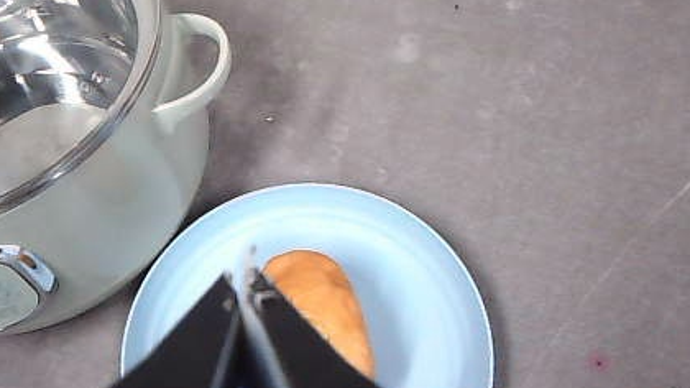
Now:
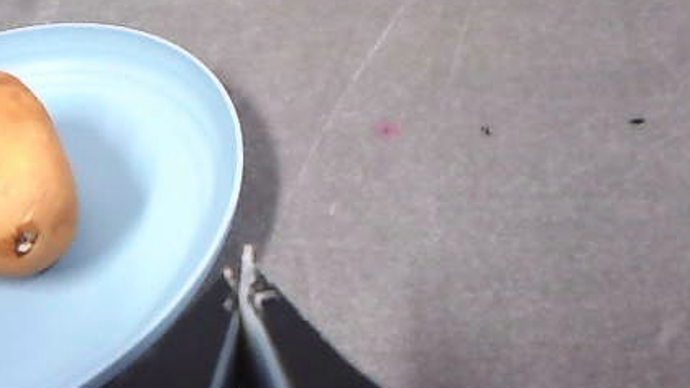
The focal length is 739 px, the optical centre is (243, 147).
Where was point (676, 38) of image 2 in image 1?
out of view
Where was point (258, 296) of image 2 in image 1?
on the gripper
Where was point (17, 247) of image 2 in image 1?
out of view
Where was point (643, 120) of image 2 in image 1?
out of view
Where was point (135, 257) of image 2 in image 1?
out of view
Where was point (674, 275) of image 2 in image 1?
out of view
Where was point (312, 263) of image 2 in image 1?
out of view
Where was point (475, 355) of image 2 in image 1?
out of view
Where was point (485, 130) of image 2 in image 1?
out of view
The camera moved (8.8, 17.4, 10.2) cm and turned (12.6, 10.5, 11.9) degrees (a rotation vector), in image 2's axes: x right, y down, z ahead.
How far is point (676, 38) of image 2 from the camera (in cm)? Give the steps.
In image 1: out of view, so can't triangulate
Depth ≈ 30.2 cm
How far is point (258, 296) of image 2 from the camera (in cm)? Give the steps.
In image 1: it moves with the camera, so can't triangulate
Depth ≈ 11.7 cm
